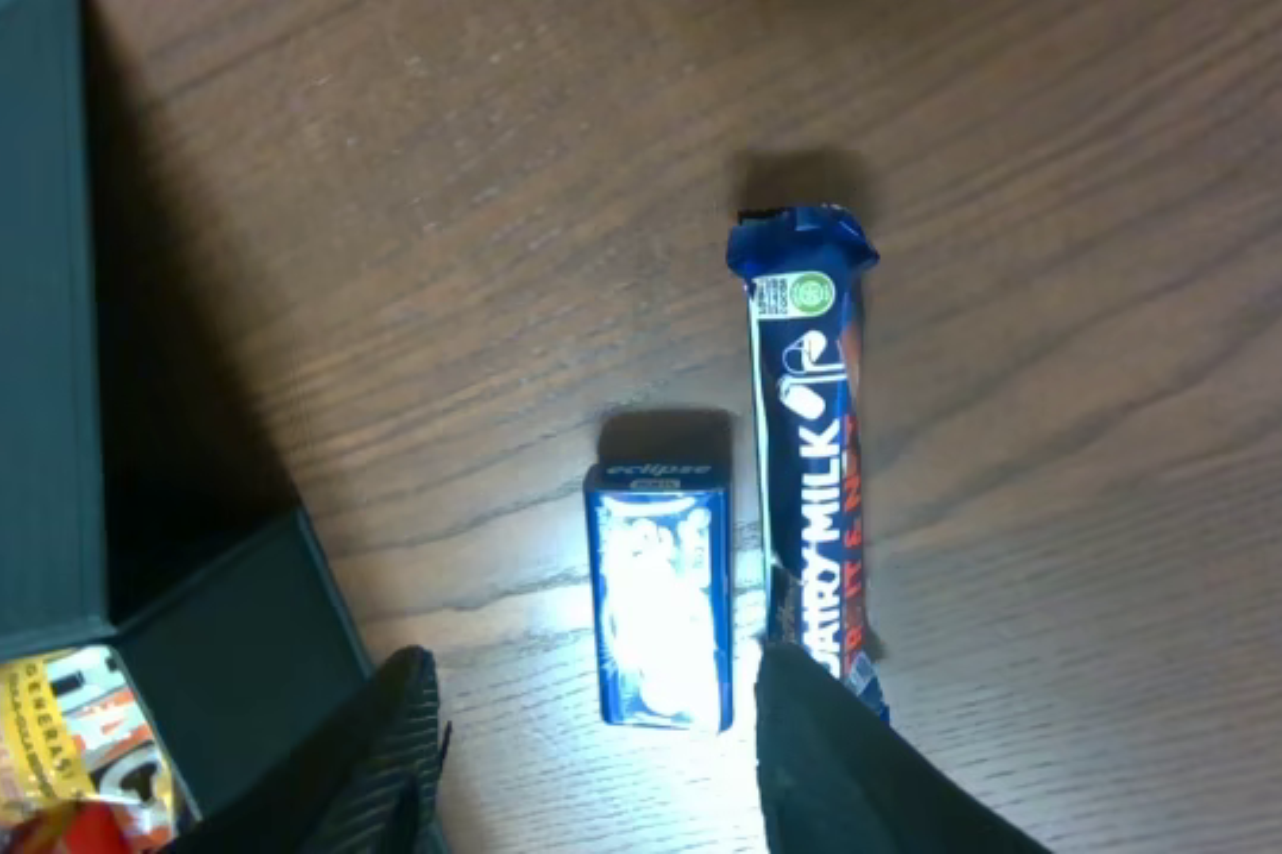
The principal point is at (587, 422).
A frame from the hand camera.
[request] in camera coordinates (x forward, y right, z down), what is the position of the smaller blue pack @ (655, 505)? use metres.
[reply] (0.203, 0.018, 0.022)
